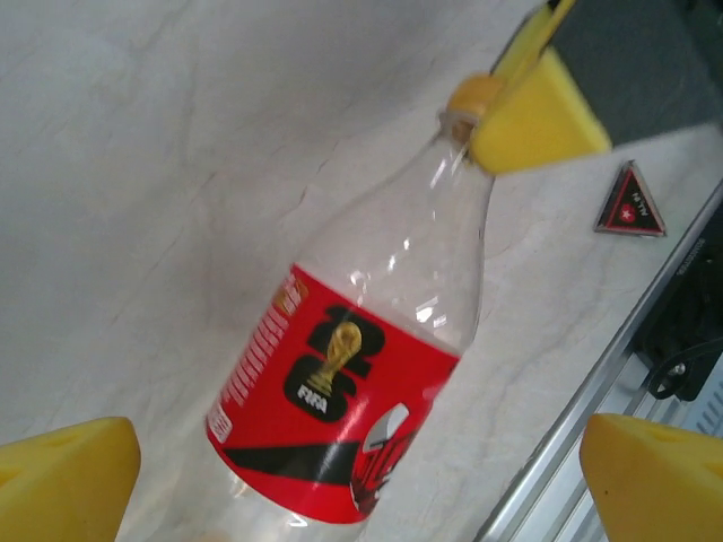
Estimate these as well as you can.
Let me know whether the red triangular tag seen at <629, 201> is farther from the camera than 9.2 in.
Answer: Yes
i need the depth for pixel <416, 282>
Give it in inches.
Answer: 5.3 in
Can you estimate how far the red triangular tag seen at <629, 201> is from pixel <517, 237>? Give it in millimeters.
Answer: 108 mm
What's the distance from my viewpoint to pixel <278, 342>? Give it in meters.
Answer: 0.134 m
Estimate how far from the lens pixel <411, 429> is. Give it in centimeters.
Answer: 14.0 cm
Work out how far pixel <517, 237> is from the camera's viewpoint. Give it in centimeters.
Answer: 32.0 cm
